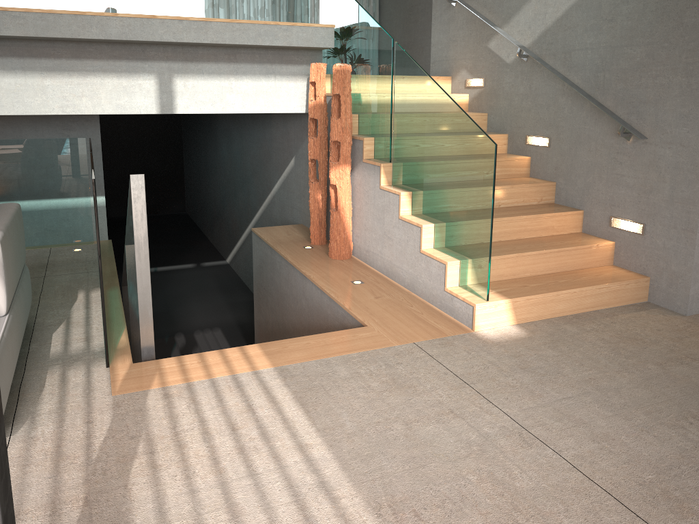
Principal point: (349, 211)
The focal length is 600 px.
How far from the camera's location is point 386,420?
2617 mm

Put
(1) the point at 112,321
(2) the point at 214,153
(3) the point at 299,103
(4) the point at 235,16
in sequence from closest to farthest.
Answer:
1. (1) the point at 112,321
2. (4) the point at 235,16
3. (3) the point at 299,103
4. (2) the point at 214,153

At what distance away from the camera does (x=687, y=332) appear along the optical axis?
361cm

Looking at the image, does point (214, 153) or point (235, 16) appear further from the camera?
point (214, 153)

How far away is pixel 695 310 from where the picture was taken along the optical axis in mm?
3900

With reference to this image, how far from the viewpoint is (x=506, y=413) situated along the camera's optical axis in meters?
2.68

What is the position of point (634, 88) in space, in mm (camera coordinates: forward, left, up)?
(4123, -1948, 841)

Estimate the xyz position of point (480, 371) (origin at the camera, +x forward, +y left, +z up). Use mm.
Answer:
(3086, -669, -819)

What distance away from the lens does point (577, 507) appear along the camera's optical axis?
81.8 inches

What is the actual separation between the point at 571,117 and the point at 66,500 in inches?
162

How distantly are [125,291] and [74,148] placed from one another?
1.36m

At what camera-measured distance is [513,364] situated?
10.4ft

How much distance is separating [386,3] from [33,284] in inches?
411

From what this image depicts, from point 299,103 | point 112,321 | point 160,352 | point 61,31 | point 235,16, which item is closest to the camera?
point 112,321

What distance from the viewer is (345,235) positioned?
5074mm

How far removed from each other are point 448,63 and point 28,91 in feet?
12.7

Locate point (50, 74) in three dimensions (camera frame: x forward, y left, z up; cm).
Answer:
(473, 235, 108)

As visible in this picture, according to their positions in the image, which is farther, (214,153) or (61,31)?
(214,153)

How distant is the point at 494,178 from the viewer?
137 inches

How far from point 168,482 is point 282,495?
0.43m

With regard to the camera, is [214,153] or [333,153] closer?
[333,153]

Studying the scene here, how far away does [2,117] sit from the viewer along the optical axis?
6.10 meters

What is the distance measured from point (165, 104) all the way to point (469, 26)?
2941mm
